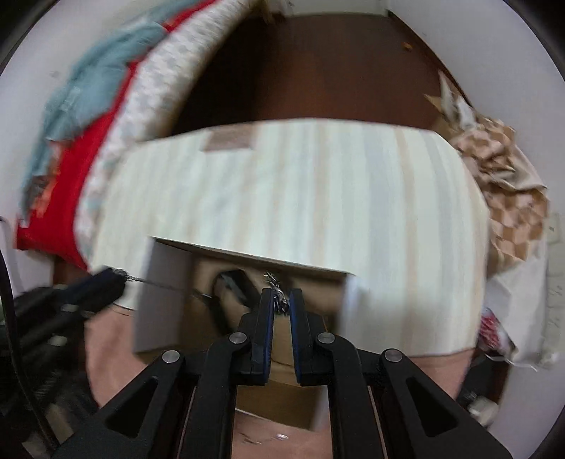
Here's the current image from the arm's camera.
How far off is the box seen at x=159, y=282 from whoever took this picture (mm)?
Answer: 191
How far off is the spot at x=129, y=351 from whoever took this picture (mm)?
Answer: 235
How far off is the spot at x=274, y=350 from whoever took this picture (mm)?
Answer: 195
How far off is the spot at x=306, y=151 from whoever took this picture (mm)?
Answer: 238
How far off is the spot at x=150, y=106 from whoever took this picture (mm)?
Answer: 374
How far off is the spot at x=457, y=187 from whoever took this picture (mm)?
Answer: 178
